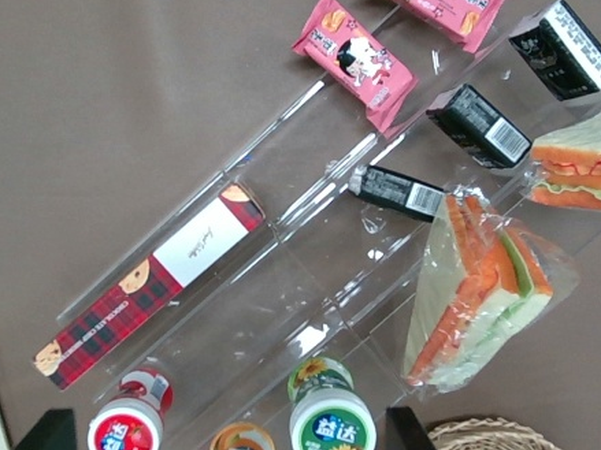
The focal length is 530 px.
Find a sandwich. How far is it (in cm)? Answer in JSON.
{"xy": [483, 282], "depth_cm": 31.2}
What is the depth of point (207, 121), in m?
0.54
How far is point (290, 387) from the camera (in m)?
0.41
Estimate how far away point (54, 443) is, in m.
0.12
